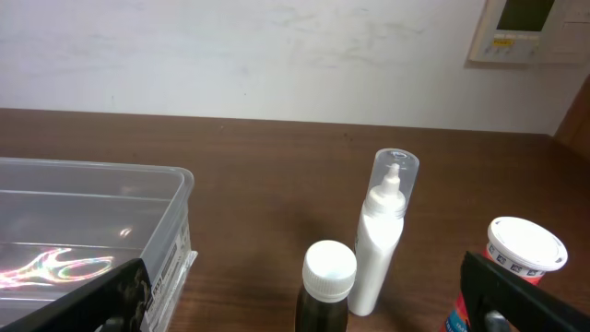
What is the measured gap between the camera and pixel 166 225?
0.206 metres

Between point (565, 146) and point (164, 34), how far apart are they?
0.798 m

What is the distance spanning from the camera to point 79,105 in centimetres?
60.4

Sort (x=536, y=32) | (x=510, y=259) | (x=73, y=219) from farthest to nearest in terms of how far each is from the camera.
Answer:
(x=536, y=32), (x=73, y=219), (x=510, y=259)

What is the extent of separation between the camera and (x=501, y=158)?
52.7 centimetres

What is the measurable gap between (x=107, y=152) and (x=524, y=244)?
0.522m

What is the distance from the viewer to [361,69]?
1.830 feet

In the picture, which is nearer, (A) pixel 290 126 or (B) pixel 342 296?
(B) pixel 342 296

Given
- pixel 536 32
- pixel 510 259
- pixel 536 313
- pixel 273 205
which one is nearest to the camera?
pixel 536 313

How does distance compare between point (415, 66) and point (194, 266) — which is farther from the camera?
point (415, 66)

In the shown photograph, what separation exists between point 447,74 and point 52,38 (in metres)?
0.731

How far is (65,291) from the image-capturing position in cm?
26.1

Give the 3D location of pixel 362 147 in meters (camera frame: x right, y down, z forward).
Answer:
(0.125, -0.032, 0.532)

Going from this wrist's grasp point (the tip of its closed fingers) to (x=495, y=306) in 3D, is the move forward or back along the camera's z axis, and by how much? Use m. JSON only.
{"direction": "back", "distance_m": 0.024}

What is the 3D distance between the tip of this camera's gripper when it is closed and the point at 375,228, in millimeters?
132

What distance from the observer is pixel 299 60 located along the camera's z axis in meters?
0.555

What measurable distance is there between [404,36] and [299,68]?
0.636ft

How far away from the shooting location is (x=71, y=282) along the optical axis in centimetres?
26.8

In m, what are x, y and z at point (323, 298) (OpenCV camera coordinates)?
(0.017, 0.072, 0.161)

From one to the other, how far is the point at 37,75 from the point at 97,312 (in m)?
0.707

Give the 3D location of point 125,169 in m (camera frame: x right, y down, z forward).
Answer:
(-0.143, 0.004, 0.255)

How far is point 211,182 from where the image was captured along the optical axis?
41.4 cm

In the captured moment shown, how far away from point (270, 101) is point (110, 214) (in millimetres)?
386

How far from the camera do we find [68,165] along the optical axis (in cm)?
25.4

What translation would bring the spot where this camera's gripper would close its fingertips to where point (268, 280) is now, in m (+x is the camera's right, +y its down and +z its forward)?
(-0.022, 0.075, 0.188)

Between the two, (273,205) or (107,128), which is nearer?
(273,205)

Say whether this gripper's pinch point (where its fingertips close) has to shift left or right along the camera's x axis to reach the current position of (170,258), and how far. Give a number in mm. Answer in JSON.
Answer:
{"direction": "left", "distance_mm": 89}
